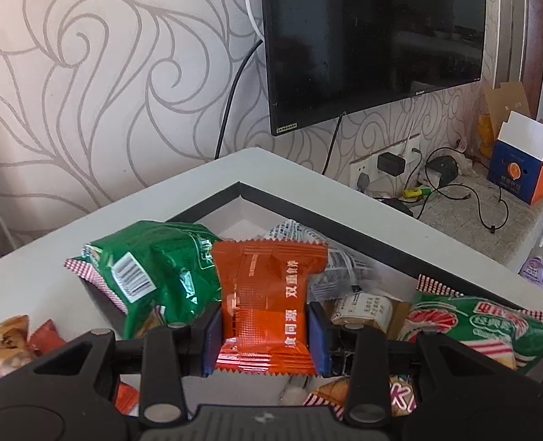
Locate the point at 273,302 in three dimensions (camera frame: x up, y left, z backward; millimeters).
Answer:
(-34, -1, -141)

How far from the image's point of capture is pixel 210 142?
58.8cm

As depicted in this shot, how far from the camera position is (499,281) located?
25.4 cm

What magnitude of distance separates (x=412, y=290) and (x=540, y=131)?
106.0 centimetres

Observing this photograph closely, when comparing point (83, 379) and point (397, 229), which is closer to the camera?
point (83, 379)

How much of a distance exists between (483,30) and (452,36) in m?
0.264

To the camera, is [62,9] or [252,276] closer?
[252,276]

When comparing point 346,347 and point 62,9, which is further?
point 62,9

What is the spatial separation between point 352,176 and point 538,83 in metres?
2.172

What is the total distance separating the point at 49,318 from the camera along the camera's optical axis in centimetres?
25.0

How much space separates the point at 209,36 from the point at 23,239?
1.419 ft

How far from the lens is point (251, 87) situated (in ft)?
1.926

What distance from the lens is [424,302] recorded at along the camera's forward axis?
0.606 ft

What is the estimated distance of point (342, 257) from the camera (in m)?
0.231

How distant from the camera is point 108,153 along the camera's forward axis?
1.579 ft

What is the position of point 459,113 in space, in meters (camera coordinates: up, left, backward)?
(0.415, -0.719, -1.153)

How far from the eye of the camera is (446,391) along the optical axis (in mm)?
61

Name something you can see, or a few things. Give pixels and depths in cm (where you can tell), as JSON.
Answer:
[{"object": "box", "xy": [527, 165], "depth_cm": 93.9}, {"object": "black-rimmed tray", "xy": [360, 234], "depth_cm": 25.6}, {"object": "dark TV", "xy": [368, 25], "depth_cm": 57.6}, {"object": "clear printed packet", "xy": [304, 234]}, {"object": "green bag", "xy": [155, 272], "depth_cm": 18.5}, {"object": "small brown packet", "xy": [365, 309], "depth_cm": 20.4}]
